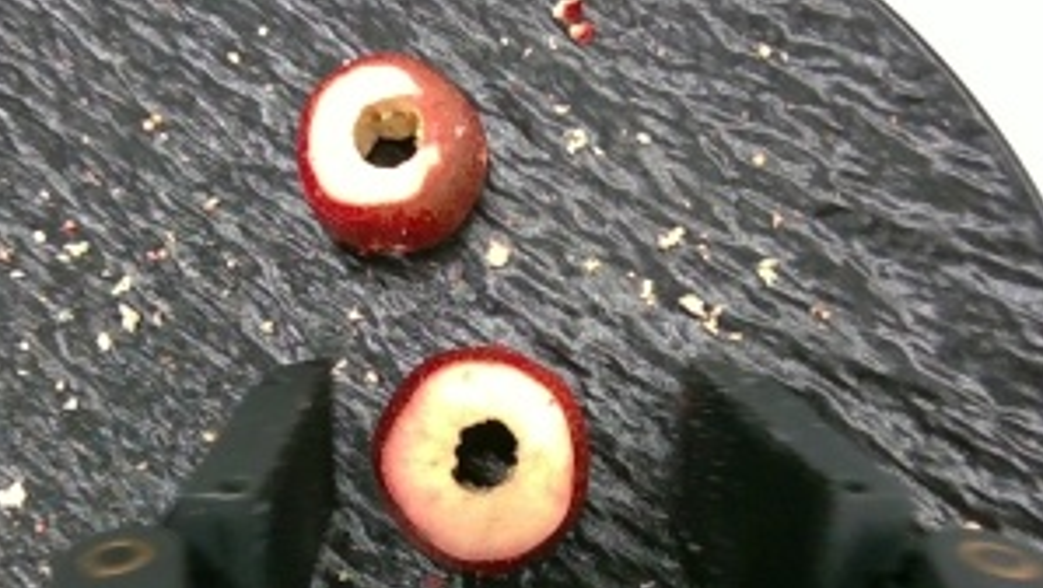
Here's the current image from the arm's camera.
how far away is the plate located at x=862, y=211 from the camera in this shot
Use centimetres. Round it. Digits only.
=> 11
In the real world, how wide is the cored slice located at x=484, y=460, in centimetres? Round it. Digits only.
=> 3
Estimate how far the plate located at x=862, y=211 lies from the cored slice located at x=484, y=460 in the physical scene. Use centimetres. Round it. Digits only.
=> 7
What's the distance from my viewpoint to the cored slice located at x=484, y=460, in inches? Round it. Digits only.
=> 4
